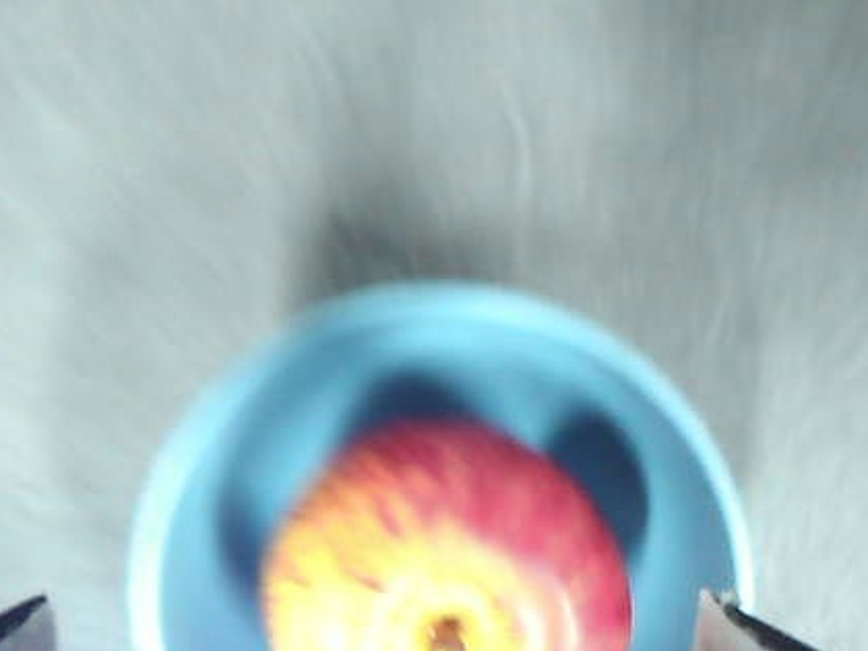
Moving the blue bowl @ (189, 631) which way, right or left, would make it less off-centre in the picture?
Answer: Right
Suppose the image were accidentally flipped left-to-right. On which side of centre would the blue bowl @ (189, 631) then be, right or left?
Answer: Right
